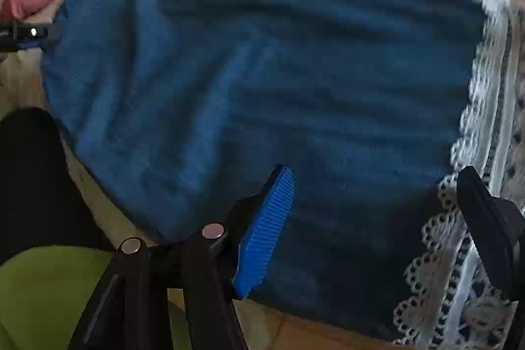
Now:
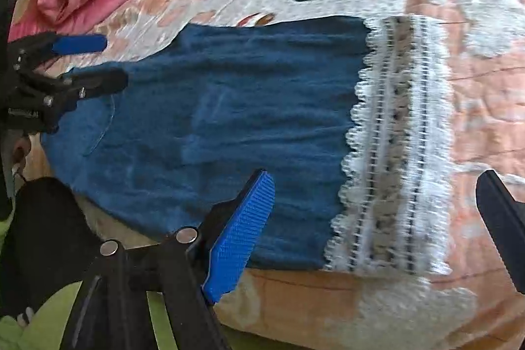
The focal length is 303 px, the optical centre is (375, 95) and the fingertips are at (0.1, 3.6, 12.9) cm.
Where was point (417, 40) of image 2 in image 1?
out of view
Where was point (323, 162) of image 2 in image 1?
[409, 181]
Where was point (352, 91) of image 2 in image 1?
[461, 89]
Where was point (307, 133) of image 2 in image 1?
[389, 133]
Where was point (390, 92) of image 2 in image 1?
[510, 102]
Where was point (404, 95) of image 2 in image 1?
out of view
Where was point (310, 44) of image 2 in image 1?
[402, 11]
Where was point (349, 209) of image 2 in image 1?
[434, 255]
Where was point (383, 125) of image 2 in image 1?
[500, 147]
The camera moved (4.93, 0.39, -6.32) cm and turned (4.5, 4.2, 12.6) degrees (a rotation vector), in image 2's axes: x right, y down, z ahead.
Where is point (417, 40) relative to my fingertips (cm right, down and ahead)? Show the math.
Match in image 1: out of view, so can't triangulate
Depth by eye ≈ 23.3 cm
Right of the camera = (x - centre x) · depth / focal length = (417 - 375) · 23.3 / 303 = 3.2 cm
Down from the camera = (y - centre y) · depth / focal length = (40 - 95) · 23.3 / 303 = -4.2 cm
Offset = (right, down, depth) - fingertips = (3.2, -4.2, 23.3) - (0.1, 3.6, 12.9) = (3.1, -7.8, 10.4) cm
Between the fingers? no
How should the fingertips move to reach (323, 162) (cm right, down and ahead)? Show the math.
Match in image 1: (409, 181)
Lens distortion: small
With the camera's turn undone = (409, 181) rotated by (-4.5, -4.2, -12.6) degrees = (408, 199)
Disparity in x = 408 - 323 = 85 px
Pixels from centre = 408 - 375 = 33 px
Depth = (focal length · move right - pixels from centre · move ahead) / disparity = (303 · 4.93 - 33 · (-6.32)) / 85 = (1493.79 - (-208.56)) / 85 = 1702.35 / 85 = 20.0 cm
Right of the camera ≈ -3.5 cm
Down from the camera ≈ 4.6 cm
Offset = (right, down, depth) - fingertips = (-3.5, 4.6, 20.0) - (0.1, 3.6, 12.9) = (-3.6, 1.0, 7.1) cm
Between the fingers? no
